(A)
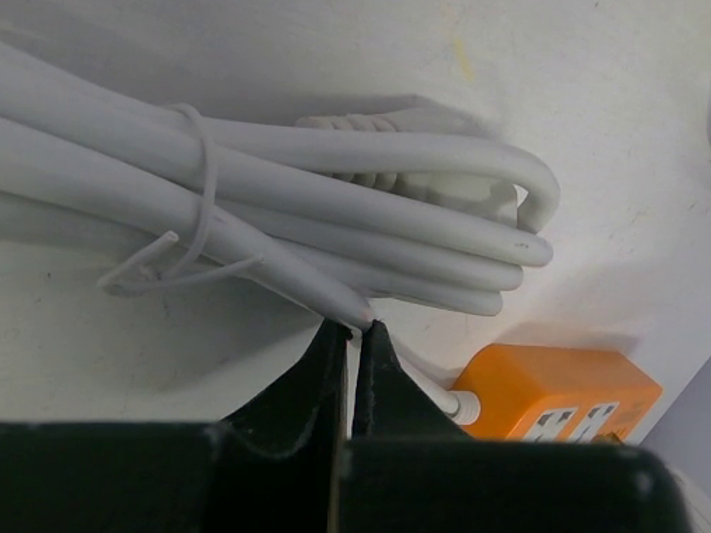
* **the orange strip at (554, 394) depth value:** 8.3 inches
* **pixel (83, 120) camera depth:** 2.6 inches
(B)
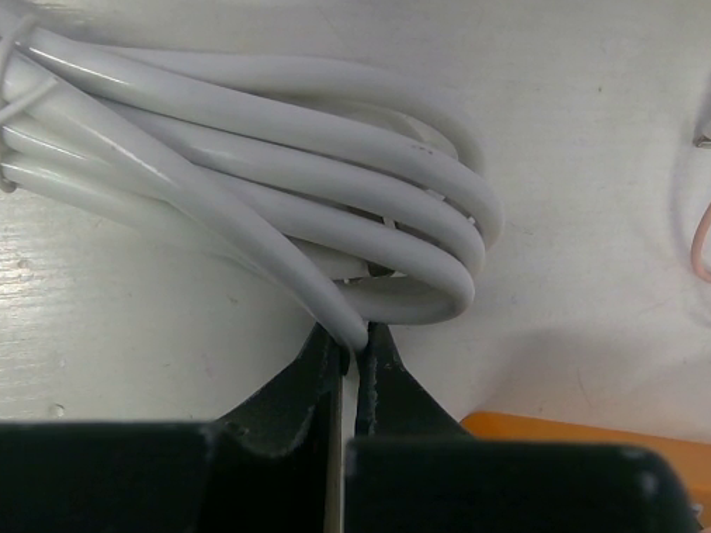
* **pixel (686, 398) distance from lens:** 8.6 inches
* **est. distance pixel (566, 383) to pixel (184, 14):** 6.5 inches
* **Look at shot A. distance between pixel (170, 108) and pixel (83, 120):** 0.6 inches
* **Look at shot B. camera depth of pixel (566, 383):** 7.6 inches
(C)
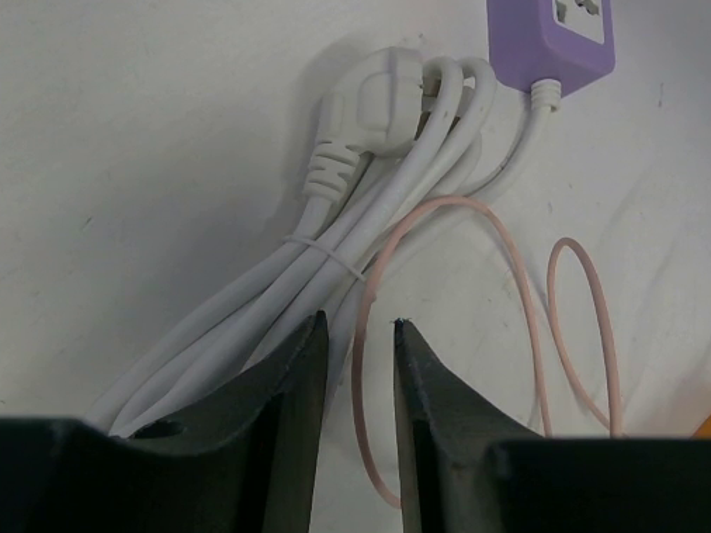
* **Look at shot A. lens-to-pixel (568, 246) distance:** 8.3 inches
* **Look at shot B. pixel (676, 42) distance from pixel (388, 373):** 5.1 inches
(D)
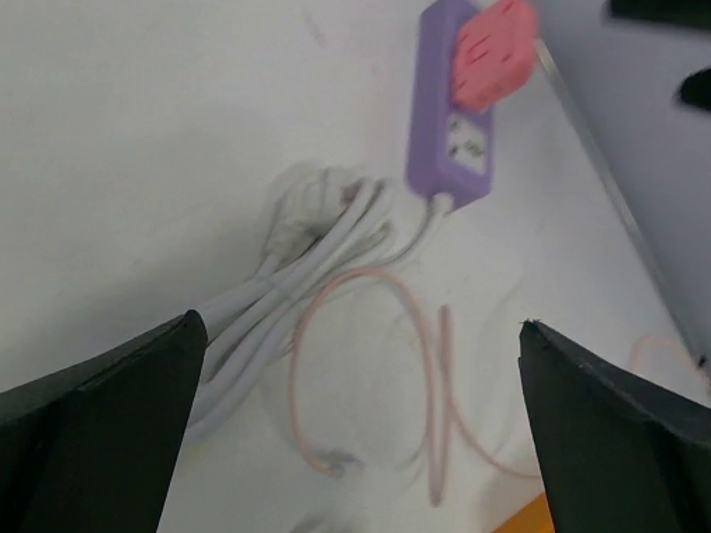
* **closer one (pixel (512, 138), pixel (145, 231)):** pixel (145, 231)
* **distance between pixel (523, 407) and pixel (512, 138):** 8.2 inches
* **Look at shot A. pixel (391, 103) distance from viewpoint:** 4.9 inches
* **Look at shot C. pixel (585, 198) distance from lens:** 10.4 inches
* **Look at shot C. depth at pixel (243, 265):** 6.9 inches
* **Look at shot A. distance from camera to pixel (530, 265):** 5.2 inches
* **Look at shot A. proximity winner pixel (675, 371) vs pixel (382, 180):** pixel (382, 180)
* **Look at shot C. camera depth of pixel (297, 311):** 6.2 inches
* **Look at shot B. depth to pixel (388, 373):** 4.0 inches
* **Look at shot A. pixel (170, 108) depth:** 3.2 inches
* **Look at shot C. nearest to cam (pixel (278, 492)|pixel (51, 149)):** pixel (278, 492)
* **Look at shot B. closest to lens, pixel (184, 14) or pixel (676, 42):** pixel (184, 14)
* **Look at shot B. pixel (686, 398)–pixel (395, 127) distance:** 6.9 inches
